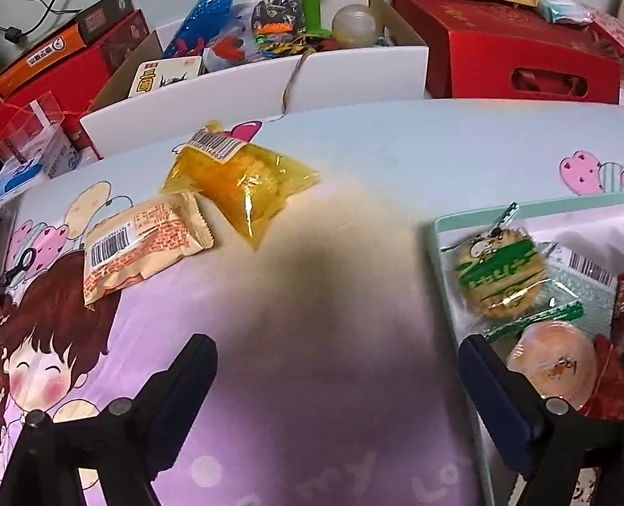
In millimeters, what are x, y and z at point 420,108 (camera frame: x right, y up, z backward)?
(103, 139, -285)

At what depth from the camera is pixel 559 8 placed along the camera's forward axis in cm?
31.8

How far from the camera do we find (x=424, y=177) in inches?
9.29

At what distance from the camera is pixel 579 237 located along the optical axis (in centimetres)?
18.5

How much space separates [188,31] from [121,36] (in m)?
0.116

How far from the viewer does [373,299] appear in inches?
7.46

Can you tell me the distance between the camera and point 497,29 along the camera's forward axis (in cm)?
30.6

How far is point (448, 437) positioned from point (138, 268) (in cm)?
21.3

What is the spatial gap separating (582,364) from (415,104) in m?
0.270

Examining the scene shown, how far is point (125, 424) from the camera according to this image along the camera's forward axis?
6.4 cm

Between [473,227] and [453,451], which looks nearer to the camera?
[453,451]

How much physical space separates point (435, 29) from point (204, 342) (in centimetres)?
42.9

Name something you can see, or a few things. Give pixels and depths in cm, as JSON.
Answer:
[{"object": "round cookie pack", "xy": [497, 280], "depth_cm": 15.0}, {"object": "yellow snack bag", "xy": [243, 177], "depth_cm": 20.6}, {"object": "orange-print bag", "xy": [143, 250], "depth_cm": 19.5}]

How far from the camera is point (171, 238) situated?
0.200 metres

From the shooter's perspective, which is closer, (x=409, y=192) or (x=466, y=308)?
(x=466, y=308)

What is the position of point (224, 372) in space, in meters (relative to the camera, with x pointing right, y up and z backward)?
(-0.050, -0.068, -0.176)

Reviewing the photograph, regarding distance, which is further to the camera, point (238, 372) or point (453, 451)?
point (238, 372)

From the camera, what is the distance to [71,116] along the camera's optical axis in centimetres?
39.9
